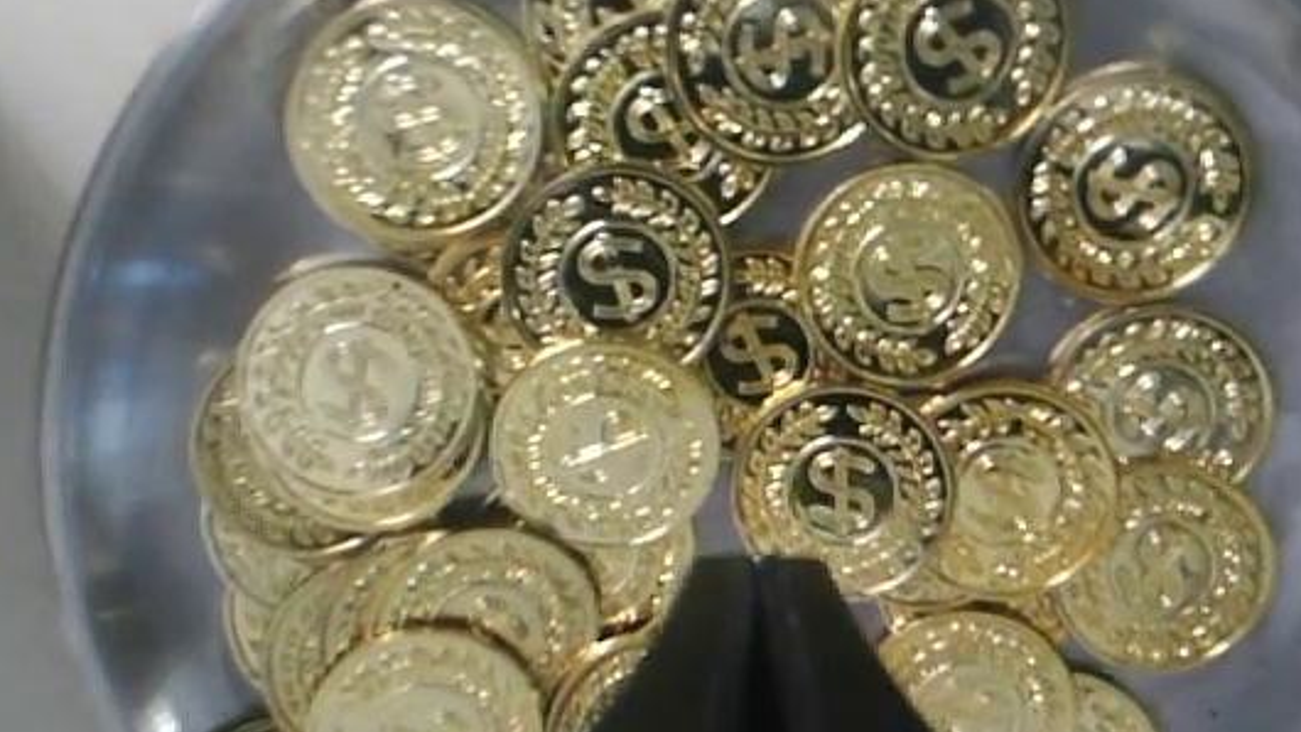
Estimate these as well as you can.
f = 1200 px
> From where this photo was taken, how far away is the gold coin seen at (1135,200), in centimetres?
18.1
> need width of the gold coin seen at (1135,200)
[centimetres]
3.3
